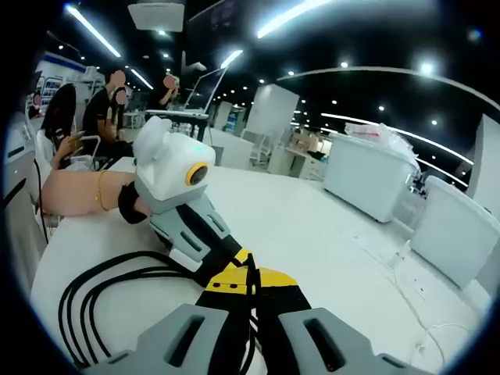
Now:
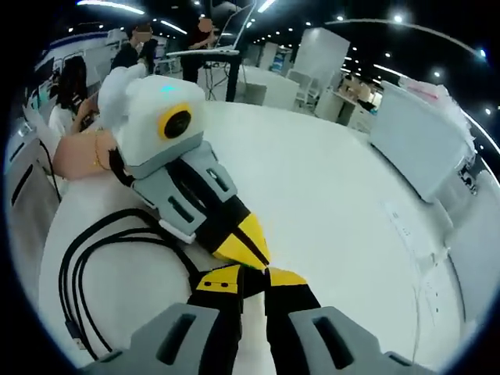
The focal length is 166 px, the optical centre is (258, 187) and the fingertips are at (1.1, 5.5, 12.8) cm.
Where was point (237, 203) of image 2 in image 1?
[232, 240]
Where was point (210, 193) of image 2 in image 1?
[211, 232]
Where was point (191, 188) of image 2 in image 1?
[194, 227]
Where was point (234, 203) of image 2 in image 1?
[230, 240]
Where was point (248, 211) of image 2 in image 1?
[240, 246]
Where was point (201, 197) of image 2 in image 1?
[203, 234]
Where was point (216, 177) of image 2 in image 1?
[214, 221]
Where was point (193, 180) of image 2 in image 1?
[196, 221]
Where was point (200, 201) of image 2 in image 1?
[203, 238]
